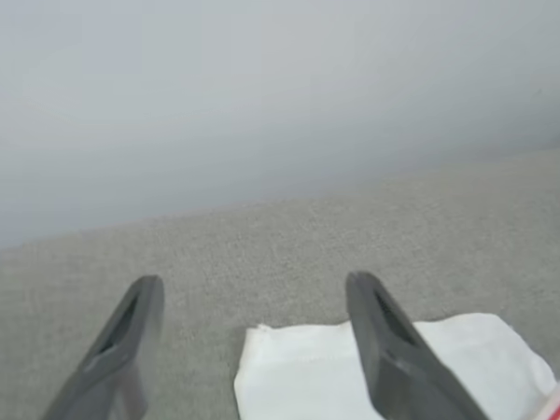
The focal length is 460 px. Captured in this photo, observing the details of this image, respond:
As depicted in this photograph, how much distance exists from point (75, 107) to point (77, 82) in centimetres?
2.2

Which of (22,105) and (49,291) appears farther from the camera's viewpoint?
(22,105)

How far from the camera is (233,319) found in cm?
26.2

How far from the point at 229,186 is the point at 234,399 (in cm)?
28.0

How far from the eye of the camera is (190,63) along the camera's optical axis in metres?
0.355

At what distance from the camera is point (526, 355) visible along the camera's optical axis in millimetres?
277

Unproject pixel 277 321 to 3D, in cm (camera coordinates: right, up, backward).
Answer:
(-0.1, -6.4, -26.4)

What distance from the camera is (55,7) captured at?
0.286 meters

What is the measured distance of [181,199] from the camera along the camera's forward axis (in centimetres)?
46.3

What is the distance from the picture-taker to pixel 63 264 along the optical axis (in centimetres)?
26.9

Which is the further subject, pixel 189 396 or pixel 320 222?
pixel 320 222

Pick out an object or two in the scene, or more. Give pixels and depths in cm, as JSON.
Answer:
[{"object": "pale grey wall", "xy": [38, 82], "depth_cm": 31.8}]

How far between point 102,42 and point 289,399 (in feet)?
0.861

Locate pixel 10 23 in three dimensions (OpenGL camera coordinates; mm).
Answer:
(-172, 119, -283)

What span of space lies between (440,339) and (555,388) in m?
0.070

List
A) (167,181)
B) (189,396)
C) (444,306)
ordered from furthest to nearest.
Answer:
(167,181) → (444,306) → (189,396)

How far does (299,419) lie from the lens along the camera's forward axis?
0.217 m

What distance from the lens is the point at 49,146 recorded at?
1.180ft
